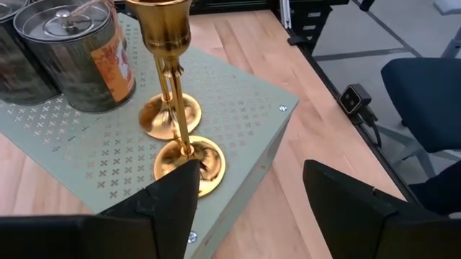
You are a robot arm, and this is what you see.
Shift the hand to face the orange label at [109, 55]: how much over and up or down?
left 5.0 inches and up 1.9 inches
Sideways, where's the gold candle stick holder at [162, 14] compared to the fingertips?
left 1.6 inches
Estimate the vertical offset, in the gripper's frame, from the end-effector axis to the gold candle stick holder at [162, 14].
up 2.7 inches
What is the depth gap between the gripper fingertips and the gold candle stick holder at [162, 14], along the approach direction only?
0.5 inches
Determine the axial distance between the fingertips and the orange label at [109, 55].
5.3 inches
